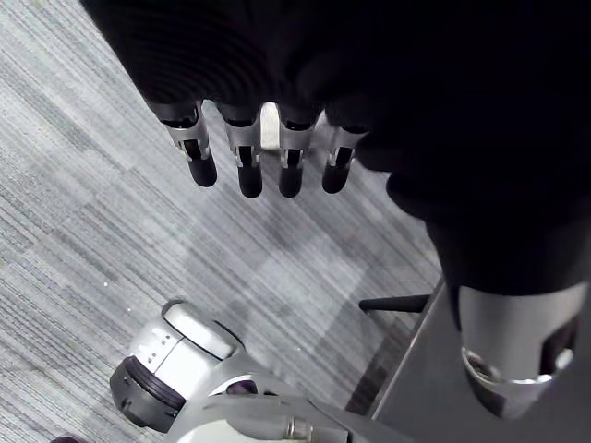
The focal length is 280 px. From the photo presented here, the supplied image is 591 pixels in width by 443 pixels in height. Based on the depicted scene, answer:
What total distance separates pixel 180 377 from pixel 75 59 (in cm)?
66.1

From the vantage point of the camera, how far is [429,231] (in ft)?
0.182

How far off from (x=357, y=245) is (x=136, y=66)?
0.719 metres

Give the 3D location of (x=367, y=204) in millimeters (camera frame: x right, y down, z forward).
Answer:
(187, -78, 783)

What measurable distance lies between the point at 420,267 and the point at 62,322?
2.763 feet

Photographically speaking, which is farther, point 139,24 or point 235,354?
point 235,354

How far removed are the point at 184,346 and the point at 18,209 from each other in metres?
0.457

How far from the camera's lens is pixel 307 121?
104mm

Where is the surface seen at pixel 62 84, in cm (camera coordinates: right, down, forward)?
(-46.5, -28.9, 53.4)

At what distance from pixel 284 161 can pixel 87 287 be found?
526 millimetres

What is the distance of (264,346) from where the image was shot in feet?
1.992

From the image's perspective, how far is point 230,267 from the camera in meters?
0.605

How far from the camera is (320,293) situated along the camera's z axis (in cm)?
68.2

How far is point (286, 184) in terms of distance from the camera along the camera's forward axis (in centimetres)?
16.2

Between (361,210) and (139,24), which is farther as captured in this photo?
(361,210)

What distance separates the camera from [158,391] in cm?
24.9

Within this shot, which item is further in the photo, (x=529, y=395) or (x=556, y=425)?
(x=556, y=425)

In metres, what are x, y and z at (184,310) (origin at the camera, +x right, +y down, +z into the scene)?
(-0.121, 0.081, 0.288)

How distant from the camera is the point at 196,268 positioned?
1.893ft

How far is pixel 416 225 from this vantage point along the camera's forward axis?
0.844 m

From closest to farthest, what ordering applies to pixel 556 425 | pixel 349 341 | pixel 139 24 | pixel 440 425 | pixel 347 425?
1. pixel 139 24
2. pixel 347 425
3. pixel 556 425
4. pixel 440 425
5. pixel 349 341

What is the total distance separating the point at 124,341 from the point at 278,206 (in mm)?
409

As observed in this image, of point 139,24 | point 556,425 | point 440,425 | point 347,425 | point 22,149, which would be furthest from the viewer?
point 22,149
